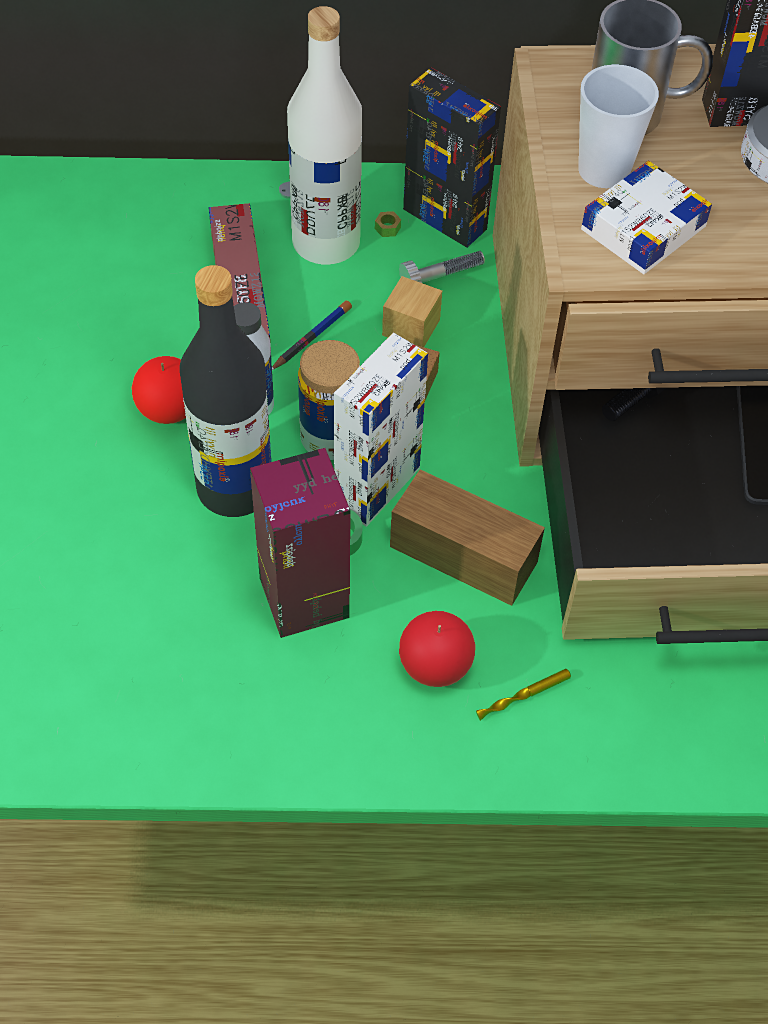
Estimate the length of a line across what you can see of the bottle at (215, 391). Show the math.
Actual size ≈ 7.3 cm
Edges: (183, 394), (266, 387)
Size in pixels = √((266 − 183)² + (394 − 387)²) = 83 px
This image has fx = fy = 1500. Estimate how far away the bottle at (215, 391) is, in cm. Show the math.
Depth = focal length × actual size / size in pixels = 1500 × 7.3 / 83 = 131.9 cm
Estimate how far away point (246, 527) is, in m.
1.467
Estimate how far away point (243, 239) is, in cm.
162.7
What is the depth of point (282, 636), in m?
1.398
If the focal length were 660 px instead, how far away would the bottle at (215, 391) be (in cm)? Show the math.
Depth = focal length × actual size / size in pixels = 660 × 7.3 / 83 = 58.0 cm
